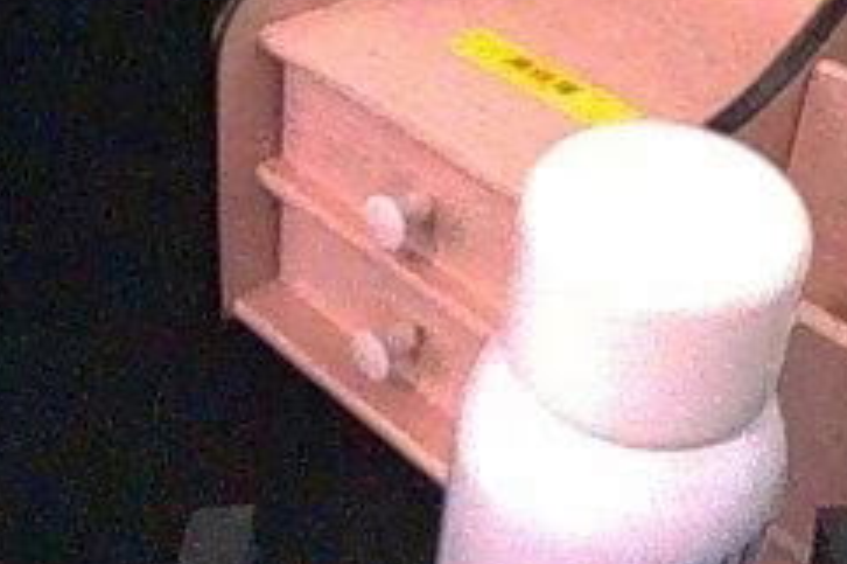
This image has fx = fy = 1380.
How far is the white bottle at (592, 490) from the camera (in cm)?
17.6
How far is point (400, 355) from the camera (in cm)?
31.8
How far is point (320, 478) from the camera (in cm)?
31.5
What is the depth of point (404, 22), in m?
0.331
